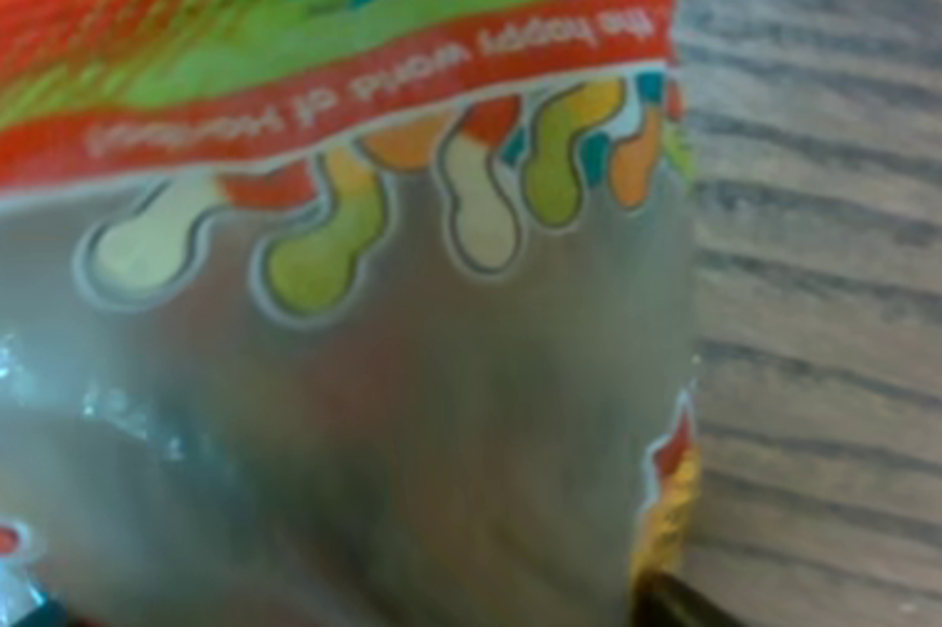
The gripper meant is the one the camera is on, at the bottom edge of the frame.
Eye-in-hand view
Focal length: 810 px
With depth held fixed, what translation aligns the gripper with the packet seen at column 140, row 192?
Left: 0.025 m, up: 0.048 m.
Report the distance the packet seen at column 140, row 192 lies ahead of the fingertips along the gripper's heading.
About 0.011 m.
